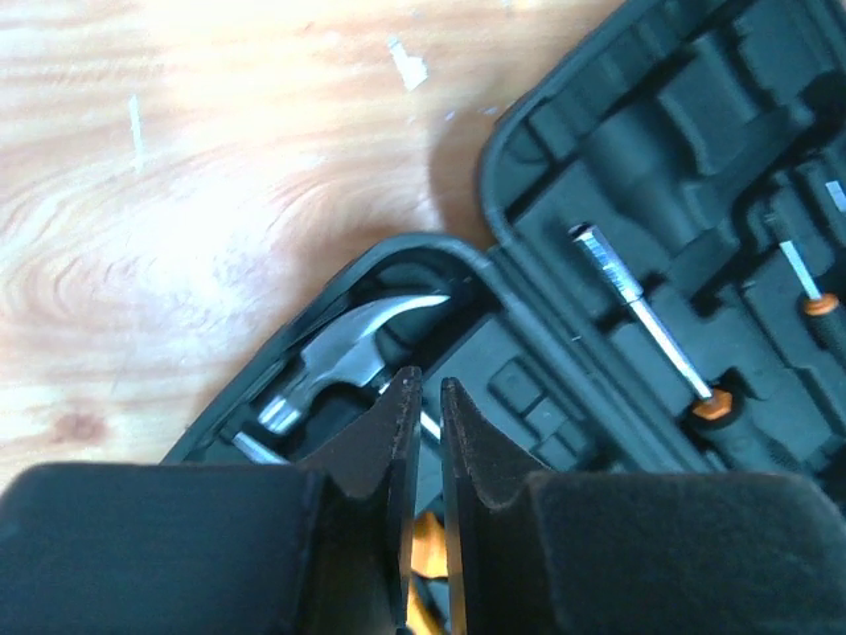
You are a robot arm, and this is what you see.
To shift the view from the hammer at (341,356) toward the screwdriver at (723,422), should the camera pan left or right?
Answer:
Right
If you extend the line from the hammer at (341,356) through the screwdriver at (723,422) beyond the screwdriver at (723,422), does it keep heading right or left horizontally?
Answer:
Right
